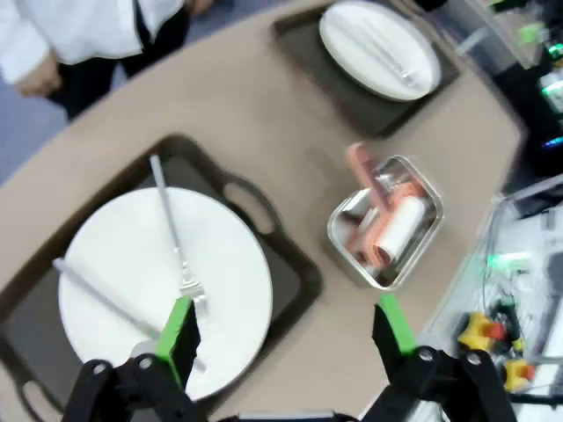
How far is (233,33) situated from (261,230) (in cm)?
35.4

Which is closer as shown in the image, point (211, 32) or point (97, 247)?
point (97, 247)

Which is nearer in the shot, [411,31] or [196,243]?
[196,243]

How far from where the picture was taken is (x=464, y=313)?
66.0cm

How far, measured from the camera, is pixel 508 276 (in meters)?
0.712

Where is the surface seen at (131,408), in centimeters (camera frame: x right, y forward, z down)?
(-5.2, 8.9, 6.7)

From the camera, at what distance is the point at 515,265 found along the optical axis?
2.278 feet

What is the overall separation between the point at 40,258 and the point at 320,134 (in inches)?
17.16

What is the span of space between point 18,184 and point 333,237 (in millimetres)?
438

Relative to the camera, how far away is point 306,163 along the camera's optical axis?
46.7 centimetres

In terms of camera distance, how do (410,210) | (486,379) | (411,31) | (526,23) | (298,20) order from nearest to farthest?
1. (486,379)
2. (410,210)
3. (298,20)
4. (411,31)
5. (526,23)

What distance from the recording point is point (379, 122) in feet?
1.740

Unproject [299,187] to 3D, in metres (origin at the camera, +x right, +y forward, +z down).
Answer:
(0.027, 0.453, -0.040)

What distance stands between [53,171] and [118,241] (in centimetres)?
14.9

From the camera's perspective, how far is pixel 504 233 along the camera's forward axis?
2.384 feet

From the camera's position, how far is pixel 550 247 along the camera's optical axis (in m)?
0.588

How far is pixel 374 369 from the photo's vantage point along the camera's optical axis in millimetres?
412

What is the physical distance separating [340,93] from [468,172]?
310 mm

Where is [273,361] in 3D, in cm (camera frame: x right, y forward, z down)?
(-1.0, 37.9, 18.6)

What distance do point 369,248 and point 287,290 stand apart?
0.398ft

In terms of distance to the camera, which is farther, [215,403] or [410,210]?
[410,210]

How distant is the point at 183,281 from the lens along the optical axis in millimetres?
363

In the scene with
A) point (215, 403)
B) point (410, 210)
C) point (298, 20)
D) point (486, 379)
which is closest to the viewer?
point (486, 379)
